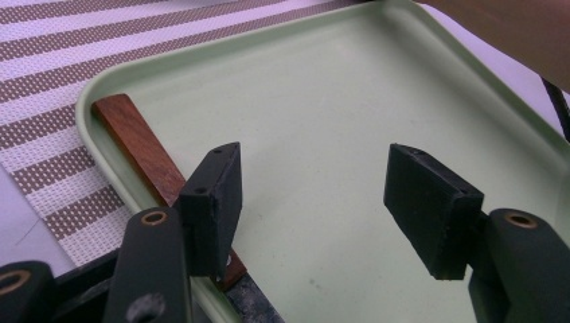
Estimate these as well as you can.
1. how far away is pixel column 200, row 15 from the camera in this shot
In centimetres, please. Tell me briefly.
Pixel column 200, row 15 appears at a camera distance of 20.6cm.
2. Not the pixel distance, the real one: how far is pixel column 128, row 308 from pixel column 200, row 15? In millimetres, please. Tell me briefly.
As the crow flies, pixel column 128, row 308 to pixel column 200, row 15 is 207mm.
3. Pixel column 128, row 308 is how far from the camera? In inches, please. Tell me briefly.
From where the picture was taken, pixel column 128, row 308 is about 1.8in away.
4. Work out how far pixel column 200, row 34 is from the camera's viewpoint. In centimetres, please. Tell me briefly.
The camera sees pixel column 200, row 34 at a depth of 19.6cm.
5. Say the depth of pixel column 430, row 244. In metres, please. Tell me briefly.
Looking through the camera, pixel column 430, row 244 is about 0.079m away.
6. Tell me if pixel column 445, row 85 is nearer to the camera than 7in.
nope
